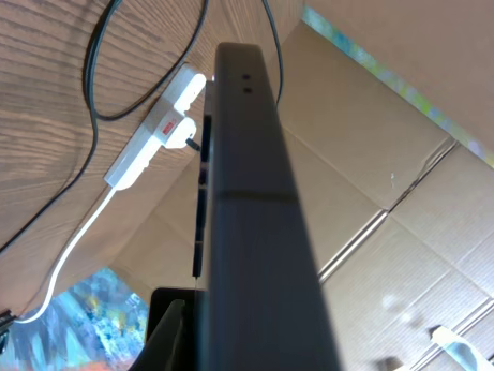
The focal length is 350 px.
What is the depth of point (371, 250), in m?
0.809
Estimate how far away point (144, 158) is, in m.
0.516
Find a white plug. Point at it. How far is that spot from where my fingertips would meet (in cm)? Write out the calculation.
Where the fingertips would meet: at (208, 316), depth: about 9.5 cm
White plug: at (166, 128), depth: about 46.6 cm
Forward = object depth - fingertip depth = 46.6 - 9.5 = 37.1 cm
Right of the fingertips: about -6.0 cm
Down from the fingertips: about -12.1 cm
Distance = sqrt(forward^2 + right^2 + down^2) = sqrt(37.1^2 + (-6.0)^2 + (-12.1)^2) = 39.5 cm
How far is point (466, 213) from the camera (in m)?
0.756
